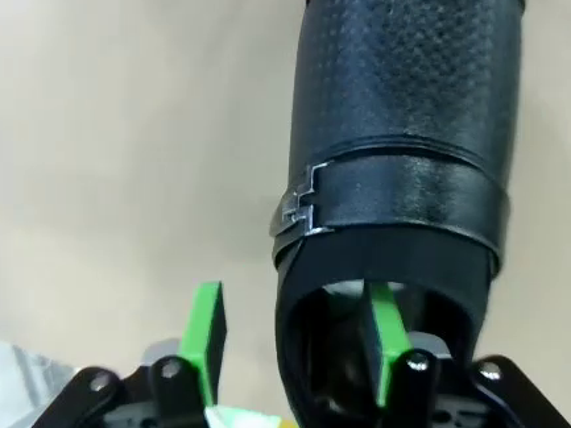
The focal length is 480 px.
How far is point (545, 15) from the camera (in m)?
0.184
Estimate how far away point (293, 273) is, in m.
0.143
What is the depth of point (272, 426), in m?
0.432
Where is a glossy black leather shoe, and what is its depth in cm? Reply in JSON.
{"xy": [406, 92], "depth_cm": 14.4}
